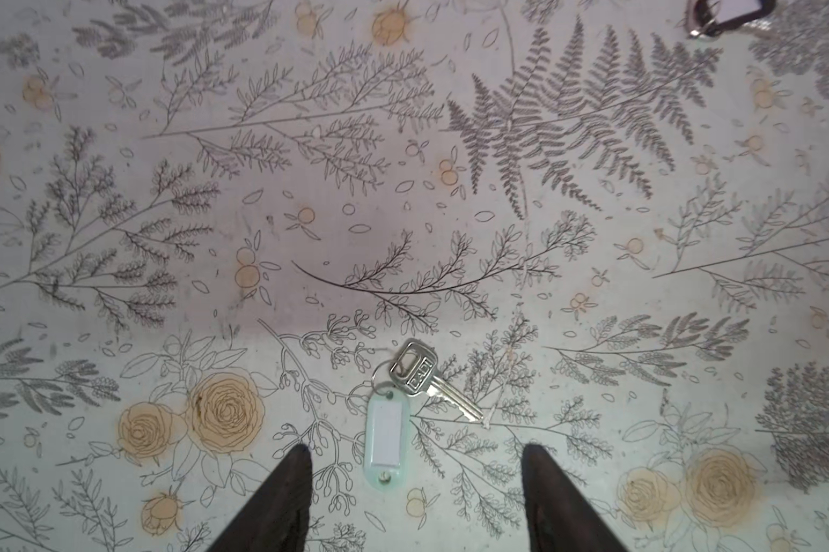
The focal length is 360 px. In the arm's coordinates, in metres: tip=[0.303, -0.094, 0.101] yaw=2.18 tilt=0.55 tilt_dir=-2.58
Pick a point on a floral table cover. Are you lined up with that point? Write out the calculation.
Floral table cover: pixel (86, 200)
Going straight down, the gripper lands at: (410, 380)
Gap right in the image ≈ -0.169 m
Gap up in the image ≈ 0.088 m
Image right, in the arm's axes = (cos(yaw), sin(yaw)) = (cos(2.18), sin(2.18)) = (-0.572, 0.820)
Image up, in the arm's axes = (-sin(yaw), cos(yaw)) = (-0.820, -0.572)
Move = gap right * image right + gap up * image up = -0.169 * (-0.572, 0.820) + 0.088 * (-0.820, -0.572) = (0.025, -0.189) m
Goal = tip + move = (0.303, -0.094) + (0.025, -0.189) = (0.328, -0.283) m
Length of the move = sqrt(0.025^2 + (-0.189)^2) = 0.191 m
Lined up (within 0.02 m)? 0.191 >= 0.02, so no
